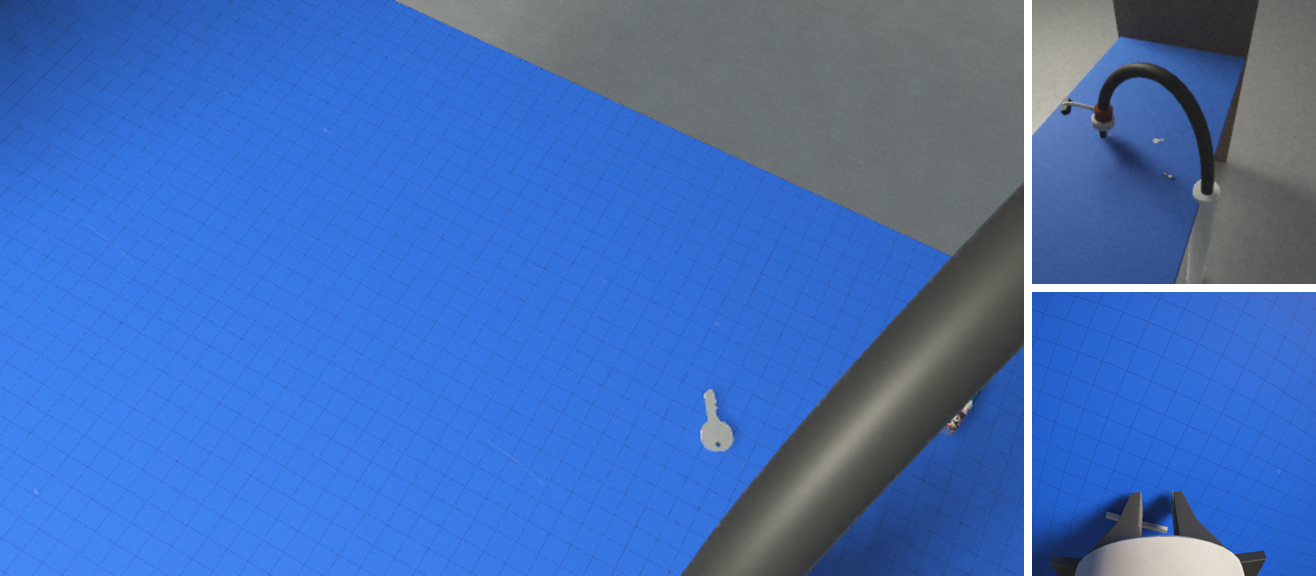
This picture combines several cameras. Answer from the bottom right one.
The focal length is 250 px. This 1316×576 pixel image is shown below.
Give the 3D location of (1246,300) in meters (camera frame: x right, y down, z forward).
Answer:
(0.045, -0.082, 0.133)

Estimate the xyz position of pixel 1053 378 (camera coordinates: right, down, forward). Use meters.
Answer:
(-0.074, -0.035, 0.140)

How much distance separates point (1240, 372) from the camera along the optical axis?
147 mm

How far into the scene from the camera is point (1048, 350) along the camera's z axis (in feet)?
0.440

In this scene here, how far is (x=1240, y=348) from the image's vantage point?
0.142 meters

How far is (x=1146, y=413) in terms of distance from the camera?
5.93 inches

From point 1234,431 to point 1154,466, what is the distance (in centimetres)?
5.7

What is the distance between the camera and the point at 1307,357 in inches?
5.72

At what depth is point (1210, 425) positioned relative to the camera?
15.6 centimetres

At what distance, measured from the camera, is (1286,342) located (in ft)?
0.465

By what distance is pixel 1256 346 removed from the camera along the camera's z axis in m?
0.142

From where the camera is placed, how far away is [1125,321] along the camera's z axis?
0.437ft

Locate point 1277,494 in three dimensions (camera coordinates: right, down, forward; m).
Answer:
(0.080, 0.045, 0.175)
